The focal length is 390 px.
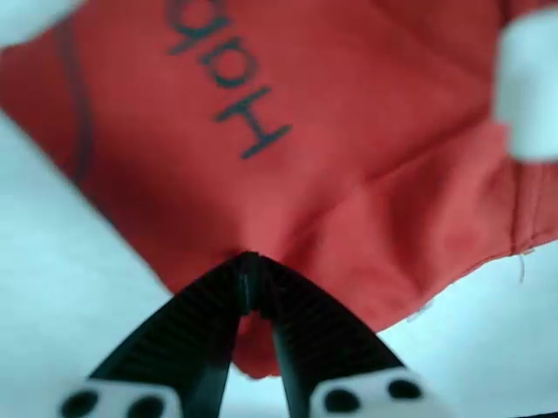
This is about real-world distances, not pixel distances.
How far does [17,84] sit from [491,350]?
0.248 metres

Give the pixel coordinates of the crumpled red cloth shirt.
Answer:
[366,158]

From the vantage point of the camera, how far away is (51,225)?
0.162 meters

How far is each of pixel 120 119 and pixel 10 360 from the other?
163 mm

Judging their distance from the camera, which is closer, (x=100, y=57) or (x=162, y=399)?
(x=162, y=399)

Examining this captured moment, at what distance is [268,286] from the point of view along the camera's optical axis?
11.4 cm

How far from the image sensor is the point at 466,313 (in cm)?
19.9

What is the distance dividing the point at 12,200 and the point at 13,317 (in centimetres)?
7.0

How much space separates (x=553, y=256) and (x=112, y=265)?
199mm

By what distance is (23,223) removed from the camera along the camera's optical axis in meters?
0.160

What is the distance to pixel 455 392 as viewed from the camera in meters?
0.236

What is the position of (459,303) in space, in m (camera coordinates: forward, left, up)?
(0.195, -0.089, -0.047)

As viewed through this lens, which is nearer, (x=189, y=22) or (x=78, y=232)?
(x=189, y=22)

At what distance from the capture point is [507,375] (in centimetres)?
22.8

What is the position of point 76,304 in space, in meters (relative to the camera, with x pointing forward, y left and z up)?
(0.186, 0.095, -0.045)

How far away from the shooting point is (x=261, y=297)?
120mm

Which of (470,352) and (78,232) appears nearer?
(78,232)

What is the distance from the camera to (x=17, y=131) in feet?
0.459
